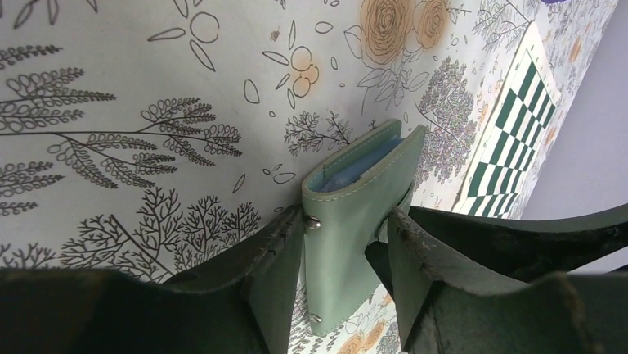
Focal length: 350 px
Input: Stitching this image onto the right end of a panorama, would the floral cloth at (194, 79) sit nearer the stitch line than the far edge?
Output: yes
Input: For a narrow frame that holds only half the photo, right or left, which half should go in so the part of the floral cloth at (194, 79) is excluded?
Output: right
